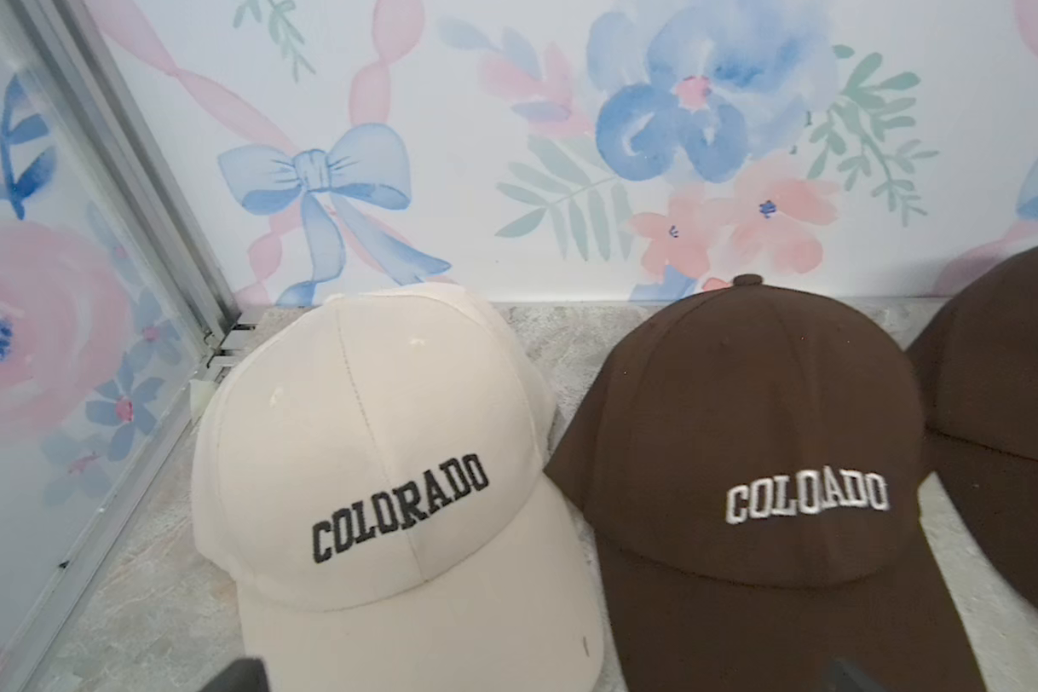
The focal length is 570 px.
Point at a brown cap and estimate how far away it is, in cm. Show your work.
Pixel: (735, 462)
Endpoints: (609, 609), (917, 515)
Size in the image = sqrt((917 - 609)**2 + (609 - 515)**2) = 322 px
True size ~ 15.0 cm
Depth = focal length * true size / size in the image = 570 * 15.0 / 322 = 26.6 cm
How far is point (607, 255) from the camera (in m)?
0.449
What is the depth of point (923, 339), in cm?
35.2
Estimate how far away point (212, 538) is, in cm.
30.0
